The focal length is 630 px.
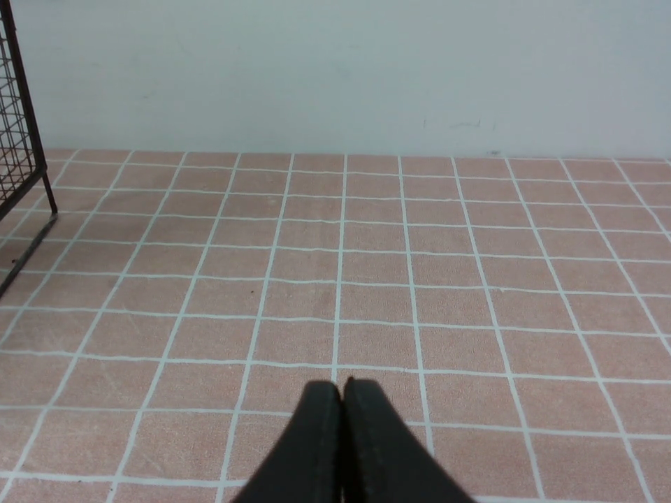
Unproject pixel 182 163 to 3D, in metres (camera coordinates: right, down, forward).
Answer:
(-0.160, -0.092, 0.655)

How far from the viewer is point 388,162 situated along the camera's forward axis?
675mm

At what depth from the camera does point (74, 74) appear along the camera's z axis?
2.054 ft

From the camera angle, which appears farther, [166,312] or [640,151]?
[640,151]

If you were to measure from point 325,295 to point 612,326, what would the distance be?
0.203 meters

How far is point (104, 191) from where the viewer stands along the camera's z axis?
1.956 ft

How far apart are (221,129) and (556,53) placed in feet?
1.102

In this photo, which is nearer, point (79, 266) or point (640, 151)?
point (79, 266)

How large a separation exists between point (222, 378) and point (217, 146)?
1.124ft

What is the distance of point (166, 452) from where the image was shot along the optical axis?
345 mm

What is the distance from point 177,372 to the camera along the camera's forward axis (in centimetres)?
39.8

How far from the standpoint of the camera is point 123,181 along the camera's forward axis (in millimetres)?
617

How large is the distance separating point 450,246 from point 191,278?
214mm

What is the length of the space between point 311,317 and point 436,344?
0.089 m

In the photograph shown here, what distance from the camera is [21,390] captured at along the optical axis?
14.86 inches

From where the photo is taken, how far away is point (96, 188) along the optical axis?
60.1 centimetres

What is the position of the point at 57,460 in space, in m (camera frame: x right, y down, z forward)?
(-0.150, 0.113, 0.337)

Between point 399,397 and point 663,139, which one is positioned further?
point 663,139

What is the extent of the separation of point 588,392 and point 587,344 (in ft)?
0.148

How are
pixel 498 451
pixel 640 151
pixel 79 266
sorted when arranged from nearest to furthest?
pixel 498 451
pixel 79 266
pixel 640 151

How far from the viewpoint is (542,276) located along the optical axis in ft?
1.647

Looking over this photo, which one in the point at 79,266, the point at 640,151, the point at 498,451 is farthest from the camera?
the point at 640,151

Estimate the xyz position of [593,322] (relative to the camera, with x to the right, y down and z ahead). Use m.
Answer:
(0.181, 0.050, 0.455)
